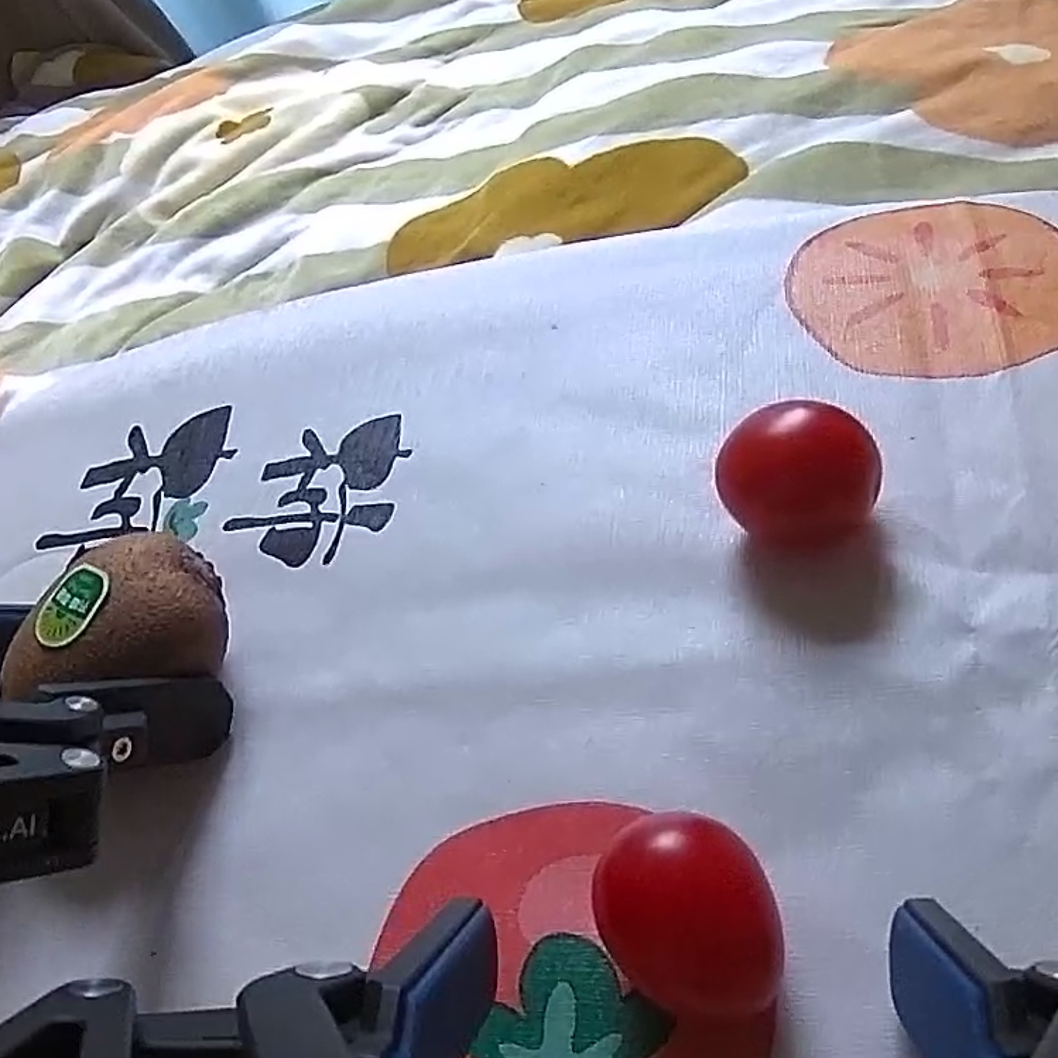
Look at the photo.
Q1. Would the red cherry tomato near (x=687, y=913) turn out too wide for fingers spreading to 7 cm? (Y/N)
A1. N

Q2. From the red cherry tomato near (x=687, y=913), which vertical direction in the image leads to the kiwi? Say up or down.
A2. up

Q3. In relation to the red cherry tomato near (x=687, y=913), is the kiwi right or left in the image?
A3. left

